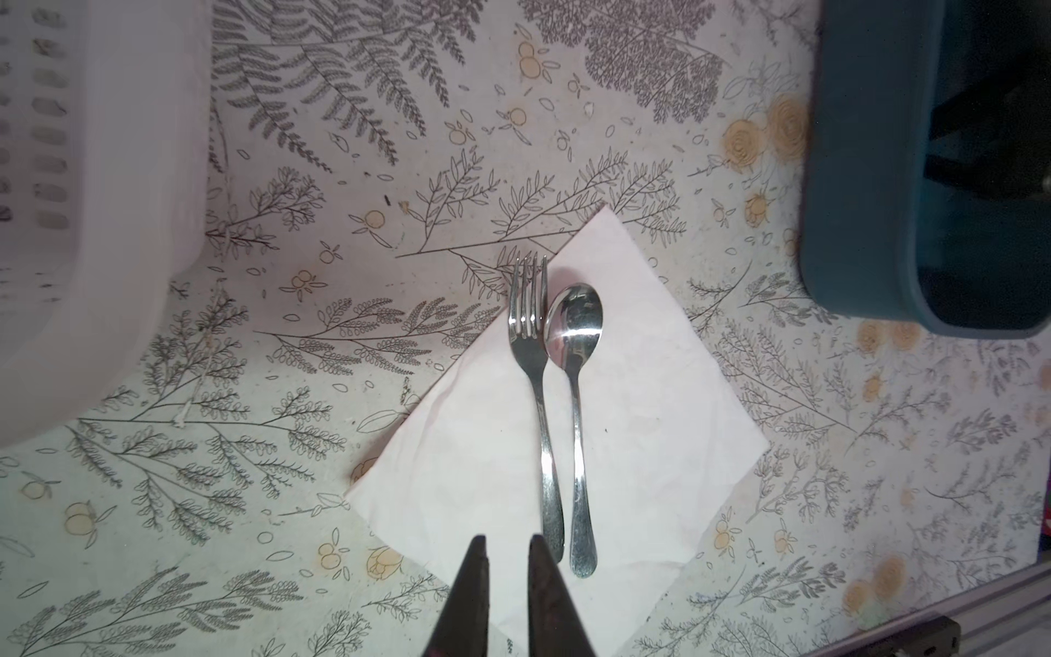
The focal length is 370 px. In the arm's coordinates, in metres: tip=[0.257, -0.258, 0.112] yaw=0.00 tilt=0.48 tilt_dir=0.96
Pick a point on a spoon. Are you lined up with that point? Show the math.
Spoon: pixel (575, 320)
Spot straight below the gripper: (450, 436)
Offset right in the image: about 0.065 m
Offset up in the image: about 0.054 m
Image right, in the arm's axes = (cos(yaw), sin(yaw)) = (cos(0.00), sin(0.00)) = (1.000, 0.000)
Image up, in the arm's axes = (-sin(yaw), cos(yaw)) = (0.000, 1.000)
Move = offset right * image right + offset up * image up = 0.065 * (1.000, 0.000) + 0.054 * (0.000, 1.000) = (0.065, 0.054) m
New position = tip + move = (0.257, -0.258) + (0.065, 0.054) = (0.322, -0.204) m
Distance to move = sqrt(0.065^2 + 0.054^2) = 0.085 m
Lined up (within 0.02 m)? 0.085 >= 0.02, so no
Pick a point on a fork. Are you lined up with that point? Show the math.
Fork: pixel (527, 299)
Spot straight below the gripper: (450, 436)
Offset right in the image: about 0.043 m
Offset up in the image: about 0.065 m
Image right, in the arm's axes = (cos(yaw), sin(yaw)) = (cos(0.00), sin(0.00)) = (1.000, 0.000)
Image up, in the arm's axes = (-sin(yaw), cos(yaw)) = (0.000, 1.000)
Move = offset right * image right + offset up * image up = 0.043 * (1.000, 0.000) + 0.065 * (0.000, 1.000) = (0.043, 0.065) m
New position = tip + move = (0.257, -0.258) + (0.043, 0.065) = (0.300, -0.193) m
Distance to move = sqrt(0.043^2 + 0.065^2) = 0.078 m
Lined up (within 0.02 m)? 0.078 >= 0.02, so no
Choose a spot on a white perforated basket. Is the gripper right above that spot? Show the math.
White perforated basket: pixel (104, 64)
Spot straight below the gripper: (450, 436)
Offset right in the image: about -0.073 m
Offset up in the image: about 0.099 m
Image right, in the arm's axes = (cos(yaw), sin(yaw)) = (cos(0.00), sin(0.00)) = (1.000, 0.000)
Image up, in the arm's axes = (-sin(yaw), cos(yaw)) = (0.000, 1.000)
Move = offset right * image right + offset up * image up = -0.073 * (1.000, 0.000) + 0.099 * (0.000, 1.000) = (-0.073, 0.099) m
New position = tip + move = (0.257, -0.258) + (-0.073, 0.099) = (0.184, -0.159) m
Distance to move = sqrt((-0.073)^2 + 0.099^2) = 0.123 m
Lined up (within 0.02 m)? 0.123 >= 0.02, so no
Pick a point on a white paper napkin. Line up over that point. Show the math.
White paper napkin: pixel (673, 439)
Spot straight below the gripper: (450, 436)
Offset right in the image: about 0.141 m
Offset up in the image: about -0.016 m
Image right, in the arm's axes = (cos(yaw), sin(yaw)) = (cos(0.00), sin(0.00)) = (1.000, 0.000)
Image up, in the arm's axes = (-sin(yaw), cos(yaw)) = (0.000, 1.000)
Move = offset right * image right + offset up * image up = 0.141 * (1.000, 0.000) + (-0.016) * (0.000, 1.000) = (0.141, -0.016) m
New position = tip + move = (0.257, -0.258) + (0.141, -0.016) = (0.398, -0.274) m
Distance to move = sqrt(0.141^2 + (-0.016)^2) = 0.142 m
Lined up to begin with (within 0.02 m)? 0.142 >= 0.02, so no
